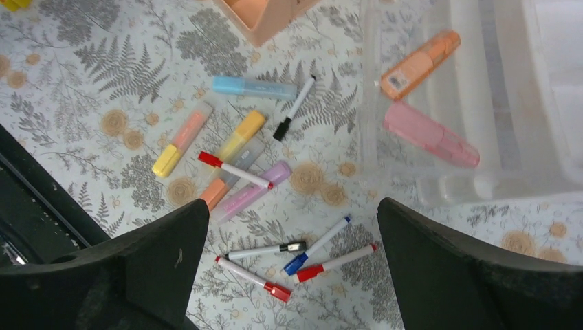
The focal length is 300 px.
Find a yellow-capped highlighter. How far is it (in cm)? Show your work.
Pixel: (164, 165)
Edge pixels: (157, 175), (208, 104)
Size in the image = √((208 - 157)² + (175 - 104)²) = 87 px
Real size ≈ 11.7 cm
Depth = focal length · real size / size in the image = 300 · 11.7 / 87 = 40.3 cm
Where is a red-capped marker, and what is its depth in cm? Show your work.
Pixel: (309, 273)
Edge pixels: (293, 278), (376, 248)
Size in the image = √((376 - 293)² + (278 - 248)²) = 88 px
Real size ≈ 11.2 cm
Depth = focal length · real size / size in the image = 300 · 11.2 / 88 = 38.2 cm
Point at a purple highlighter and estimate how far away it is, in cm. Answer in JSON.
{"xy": [278, 173], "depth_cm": 38.4}
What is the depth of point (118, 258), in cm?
7.6
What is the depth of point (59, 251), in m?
0.398
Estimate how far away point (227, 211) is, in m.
0.383
